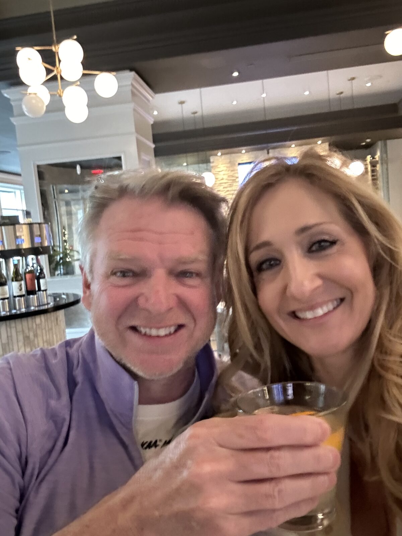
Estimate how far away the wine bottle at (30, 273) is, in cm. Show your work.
Edges: (28, 256), (31, 295)
Real size ~ 29.8 cm
Size in the image = sqrt((31 - 28)**2 + (295 - 256)**2) = 39 px
Focal length ~ 410 px
Depth = focal length * real size / size in the image = 410 * 29.8 / 39 = 313.3 cm
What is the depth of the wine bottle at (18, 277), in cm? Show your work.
Edges: (15, 257), (19, 297)
Real size ~ 29.6 cm
Size in the image = sqrt((19 - 15)**2 + (297 - 257)**2) = 40 px
Depth = focal length * real size / size in the image = 410 * 29.6 / 40 = 303.4 cm
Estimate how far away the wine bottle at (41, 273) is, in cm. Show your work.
Edges: (38, 256), (43, 291)
Real size ~ 28.0 cm
Size in the image = sqrt((43 - 38)**2 + (291 - 256)**2) = 35 px
Depth = focal length * real size / size in the image = 410 * 28.0 / 35 = 328.0 cm
